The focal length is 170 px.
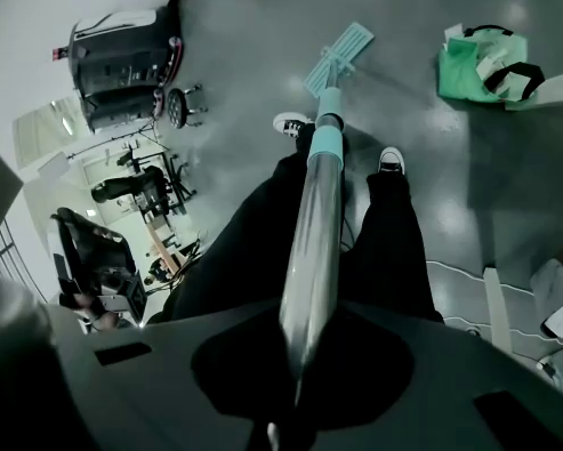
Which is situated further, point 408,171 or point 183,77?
point 183,77

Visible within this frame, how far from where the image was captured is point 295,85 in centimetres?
69.1

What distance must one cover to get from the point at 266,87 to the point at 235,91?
0.971 ft

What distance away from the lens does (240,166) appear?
4.222ft

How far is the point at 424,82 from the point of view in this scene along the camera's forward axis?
35.5 centimetres

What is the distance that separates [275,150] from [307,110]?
0.32 meters

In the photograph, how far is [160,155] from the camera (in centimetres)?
259.7

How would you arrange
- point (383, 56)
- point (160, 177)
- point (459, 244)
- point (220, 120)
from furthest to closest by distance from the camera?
point (160, 177), point (220, 120), point (459, 244), point (383, 56)

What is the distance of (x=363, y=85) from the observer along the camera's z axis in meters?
0.50

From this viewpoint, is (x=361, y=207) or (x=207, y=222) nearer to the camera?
(x=361, y=207)

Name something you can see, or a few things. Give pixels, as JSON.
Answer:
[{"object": "shiny handle", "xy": [316, 236]}]

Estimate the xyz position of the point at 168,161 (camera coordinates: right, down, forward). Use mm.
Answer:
(-1894, -999, 2539)

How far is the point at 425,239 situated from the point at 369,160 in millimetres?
443

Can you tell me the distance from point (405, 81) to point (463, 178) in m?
0.43

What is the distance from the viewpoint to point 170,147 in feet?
7.32

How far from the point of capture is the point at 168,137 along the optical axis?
213.9 cm

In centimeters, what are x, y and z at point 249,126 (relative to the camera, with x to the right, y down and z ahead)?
(-22.6, -64.1, 102.4)

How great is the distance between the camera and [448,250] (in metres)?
0.56
